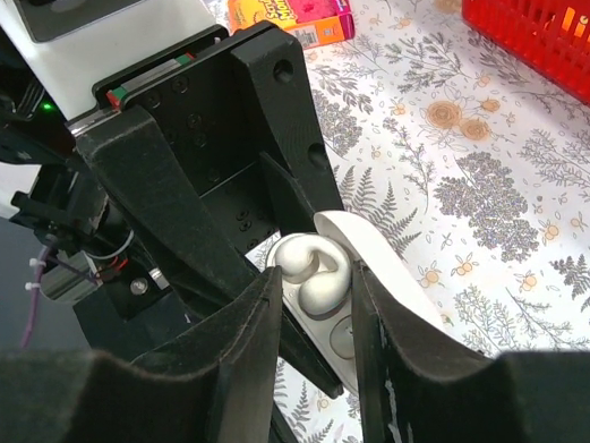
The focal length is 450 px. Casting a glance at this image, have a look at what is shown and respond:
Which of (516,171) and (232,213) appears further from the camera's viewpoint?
(516,171)

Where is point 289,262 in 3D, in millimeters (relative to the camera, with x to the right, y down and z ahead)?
(-2, 14, 153)

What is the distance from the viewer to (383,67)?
0.56 metres

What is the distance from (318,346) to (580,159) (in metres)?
0.44

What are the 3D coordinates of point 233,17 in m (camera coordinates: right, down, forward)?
(-0.083, -0.278, 0.607)

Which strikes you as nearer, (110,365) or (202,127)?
(110,365)

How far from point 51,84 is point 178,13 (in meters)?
0.04

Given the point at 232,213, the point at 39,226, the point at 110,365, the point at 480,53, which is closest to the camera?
the point at 110,365

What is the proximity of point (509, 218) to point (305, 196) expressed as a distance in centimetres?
36.2

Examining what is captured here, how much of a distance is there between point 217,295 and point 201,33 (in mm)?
91

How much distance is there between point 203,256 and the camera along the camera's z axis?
0.15 meters

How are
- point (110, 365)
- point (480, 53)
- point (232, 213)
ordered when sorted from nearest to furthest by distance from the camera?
point (110, 365), point (232, 213), point (480, 53)

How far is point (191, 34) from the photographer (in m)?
0.15

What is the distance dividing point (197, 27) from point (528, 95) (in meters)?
0.47

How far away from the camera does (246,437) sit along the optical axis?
8.3cm

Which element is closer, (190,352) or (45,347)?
(190,352)

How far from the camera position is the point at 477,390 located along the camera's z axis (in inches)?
1.60

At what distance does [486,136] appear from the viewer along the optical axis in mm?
492

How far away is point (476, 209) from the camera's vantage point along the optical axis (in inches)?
18.13

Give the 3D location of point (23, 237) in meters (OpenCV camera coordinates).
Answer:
(-0.335, 0.019, 0.565)

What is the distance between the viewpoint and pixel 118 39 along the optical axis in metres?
0.14

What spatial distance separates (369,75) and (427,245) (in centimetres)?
23.7

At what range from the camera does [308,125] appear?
15.8cm
